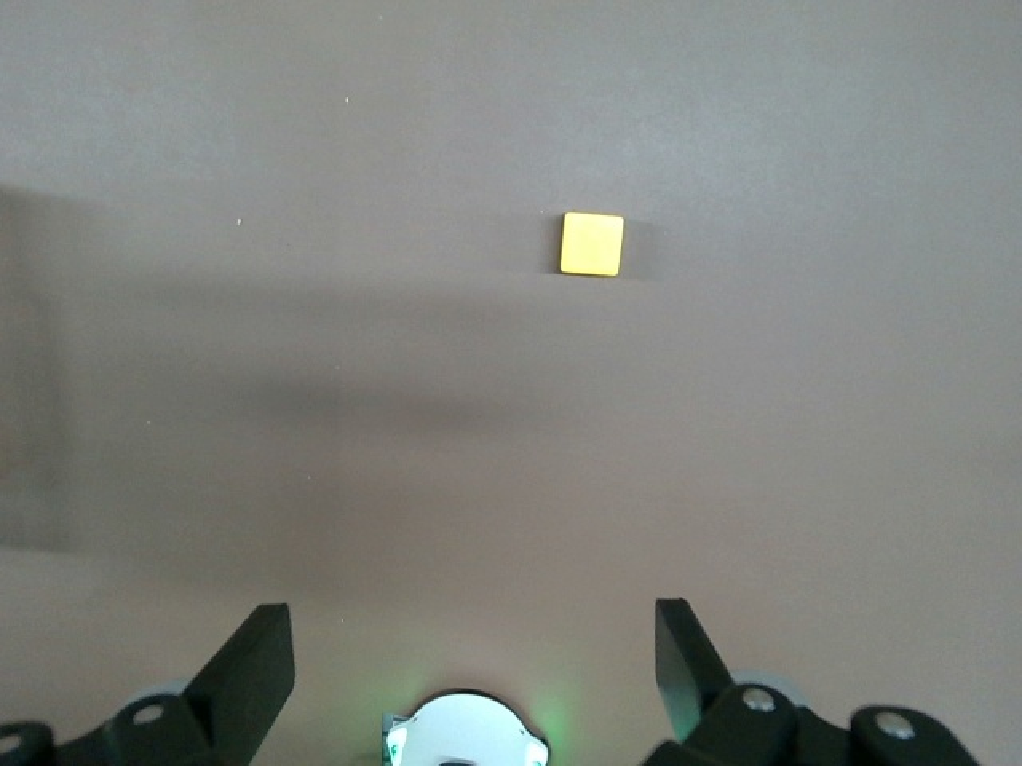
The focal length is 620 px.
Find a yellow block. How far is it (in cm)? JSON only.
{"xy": [591, 246], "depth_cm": 53.4}
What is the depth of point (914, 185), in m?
0.536
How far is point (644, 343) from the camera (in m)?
0.591
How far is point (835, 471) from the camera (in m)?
0.611
